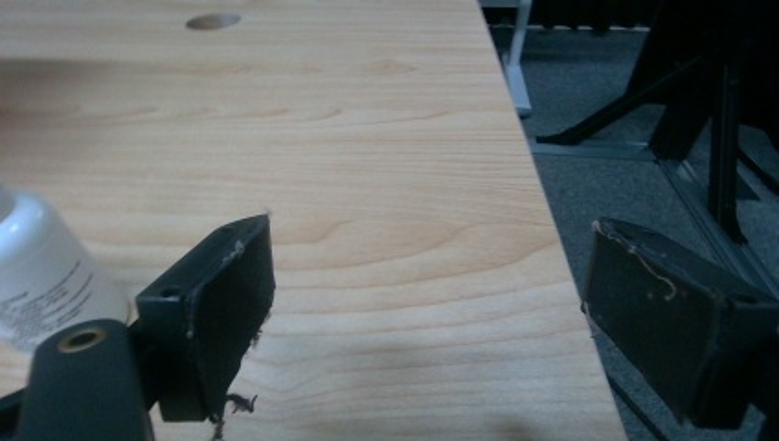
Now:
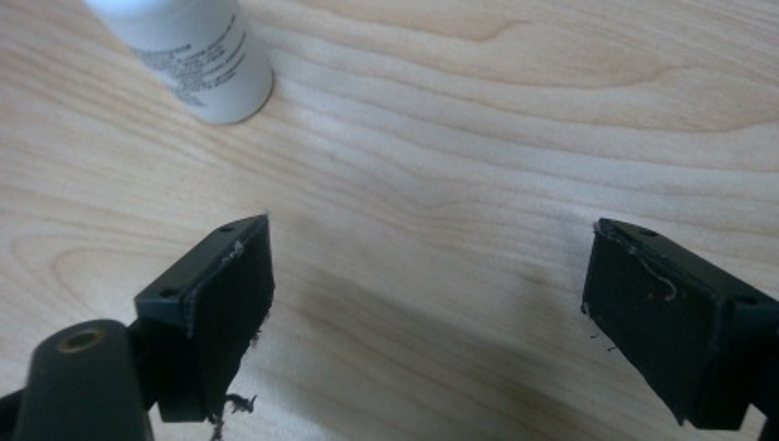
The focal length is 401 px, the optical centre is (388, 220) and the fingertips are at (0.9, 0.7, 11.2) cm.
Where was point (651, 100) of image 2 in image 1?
[455, 253]
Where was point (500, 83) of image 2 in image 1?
[336, 268]
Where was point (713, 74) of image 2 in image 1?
[492, 226]
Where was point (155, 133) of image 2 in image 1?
out of view
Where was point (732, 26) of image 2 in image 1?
[492, 195]
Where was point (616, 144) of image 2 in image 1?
[439, 291]
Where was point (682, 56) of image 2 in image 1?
[466, 219]
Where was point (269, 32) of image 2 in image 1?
[127, 272]
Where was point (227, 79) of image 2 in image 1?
[71, 317]
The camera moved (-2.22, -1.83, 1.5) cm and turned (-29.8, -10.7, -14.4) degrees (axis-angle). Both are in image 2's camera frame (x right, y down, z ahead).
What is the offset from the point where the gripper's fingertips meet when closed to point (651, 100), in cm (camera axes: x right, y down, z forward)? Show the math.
Match in image 1: (455, 253)
Lens distortion: small
Corrected for the turn = (455, 253) rotated by (29.8, 10.7, 14.4) degrees = (563, 60)
Parallax in x = 563 - 651 = -88 px
Pixels from centre = 563 - 388 = 175 px
Depth = (focal length * move right - pixels from centre * move ahead) / parallax = (401 * (-2.22) - 175 * 1.5) / (-88) = (-890.22 - 262.5) / (-88) = -1152.72 / (-88) = 13.1 cm
Right of the camera = (x - centre x) * depth / focal length = (651 - 388) * 13.1 / 401 = 8.6 cm
Down from the camera = (y - centre y) * depth / focal length = (100 - 220) * 13.1 / 401 = -3.9 cm
From the fingertips = (right, down, depth) - fingertips = (8.6, -3.9, 13.1) - (0.9, 0.7, 11.2) = (7.7, -4.6, 1.9) cm
Between the fingers? no
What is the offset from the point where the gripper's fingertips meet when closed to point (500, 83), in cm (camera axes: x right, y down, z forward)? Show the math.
Match in image 1: (336, 268)
Lens distortion: small
Corrected for the turn = (336, 268) rotated by (29.8, 10.7, 14.4) degrees = (428, 46)
Parallax in x = 428 - 500 = -72 px
Pixels from centre = 428 - 388 = 40 px
Depth = (focal length * move right - pixels from centre * move ahead) / parallax = (401 * (-2.22) - 40 * 1.5) / (-72) = (-890.22 - 60) / (-72) = -950.22 / (-72) = 13.2 cm
Right of the camera = (x - centre x) * depth / focal length = (500 - 388) * 13.2 / 401 = 3.7 cm
Down from the camera = (y - centre y) * depth / focal length = (83 - 220) * 13.2 / 401 = -4.5 cm
From the fingertips = (right, down, depth) - fingertips = (3.7, -4.5, 13.2) - (0.9, 0.7, 11.2) = (2.8, -5.2, 2.0) cm
Between the fingers? no
